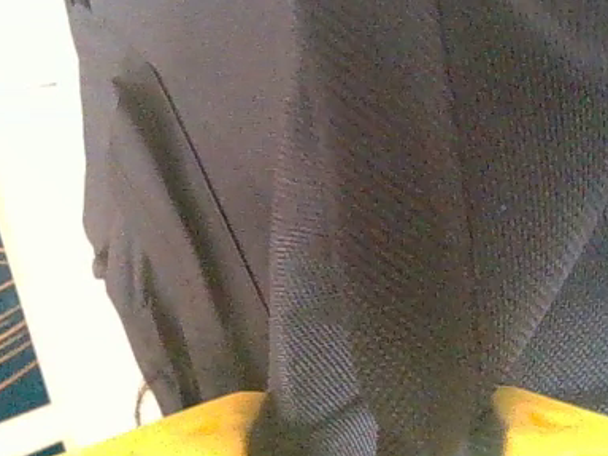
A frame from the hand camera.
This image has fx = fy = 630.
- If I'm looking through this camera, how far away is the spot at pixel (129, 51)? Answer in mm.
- 279mm
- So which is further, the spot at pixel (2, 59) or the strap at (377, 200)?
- the spot at pixel (2, 59)
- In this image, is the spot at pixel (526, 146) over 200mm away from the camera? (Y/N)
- N
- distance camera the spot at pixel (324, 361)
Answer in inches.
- 3.6in
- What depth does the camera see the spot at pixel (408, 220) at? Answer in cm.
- 8.9cm
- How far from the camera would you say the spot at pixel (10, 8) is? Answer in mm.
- 726mm
